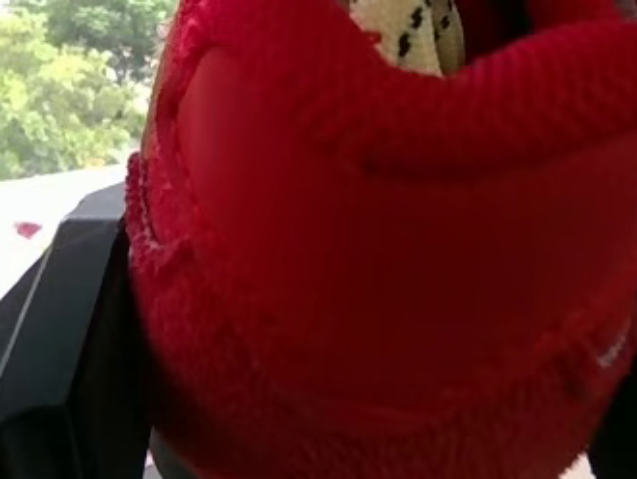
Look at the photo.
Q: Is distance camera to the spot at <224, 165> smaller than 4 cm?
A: Nope.
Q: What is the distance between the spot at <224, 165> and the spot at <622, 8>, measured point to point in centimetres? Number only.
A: 4.5
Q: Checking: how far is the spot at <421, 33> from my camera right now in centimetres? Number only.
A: 6.9
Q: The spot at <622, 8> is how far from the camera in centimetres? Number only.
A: 7.6
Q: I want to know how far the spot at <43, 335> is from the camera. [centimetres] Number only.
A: 6.8
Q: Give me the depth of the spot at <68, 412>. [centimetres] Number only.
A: 6.3
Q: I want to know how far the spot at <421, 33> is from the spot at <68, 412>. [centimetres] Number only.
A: 4.5
